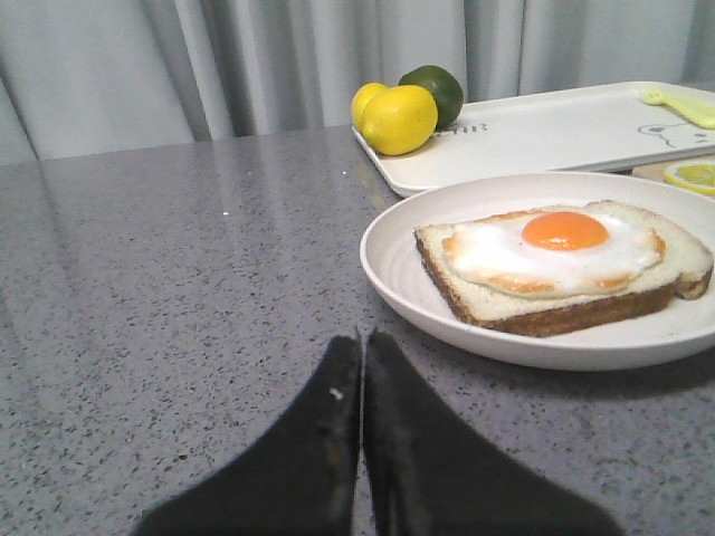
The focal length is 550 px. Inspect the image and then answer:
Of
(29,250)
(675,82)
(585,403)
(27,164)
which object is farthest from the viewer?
(675,82)

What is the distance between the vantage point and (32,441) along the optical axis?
0.223m

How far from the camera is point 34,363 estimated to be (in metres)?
0.275

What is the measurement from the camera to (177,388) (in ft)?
0.803

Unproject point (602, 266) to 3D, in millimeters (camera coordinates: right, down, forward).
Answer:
(113, 11, 256)

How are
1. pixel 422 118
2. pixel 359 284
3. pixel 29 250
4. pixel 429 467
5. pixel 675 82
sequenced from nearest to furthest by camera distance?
pixel 429 467 → pixel 359 284 → pixel 29 250 → pixel 422 118 → pixel 675 82

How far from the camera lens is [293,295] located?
1.013ft

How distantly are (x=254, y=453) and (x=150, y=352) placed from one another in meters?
0.222

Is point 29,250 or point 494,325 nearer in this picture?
point 494,325

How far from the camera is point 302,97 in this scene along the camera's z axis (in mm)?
721

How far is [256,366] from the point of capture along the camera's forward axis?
0.827ft

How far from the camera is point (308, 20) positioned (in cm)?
66.9

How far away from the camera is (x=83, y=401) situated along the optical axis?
0.799ft

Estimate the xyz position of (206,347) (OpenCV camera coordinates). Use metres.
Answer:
(-0.075, 0.052, 0.271)

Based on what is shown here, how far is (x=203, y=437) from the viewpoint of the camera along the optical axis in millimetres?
215

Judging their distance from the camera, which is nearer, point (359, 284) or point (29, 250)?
point (359, 284)

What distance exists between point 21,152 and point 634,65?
79.1 centimetres

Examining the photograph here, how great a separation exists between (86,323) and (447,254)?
0.202 m

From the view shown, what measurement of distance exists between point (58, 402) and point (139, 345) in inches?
1.77

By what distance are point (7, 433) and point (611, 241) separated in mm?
288

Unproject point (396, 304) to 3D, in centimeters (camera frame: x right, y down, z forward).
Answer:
(1.7, 2.7, 24.2)

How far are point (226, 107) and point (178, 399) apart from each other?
0.519 meters

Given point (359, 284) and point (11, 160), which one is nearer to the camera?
point (359, 284)
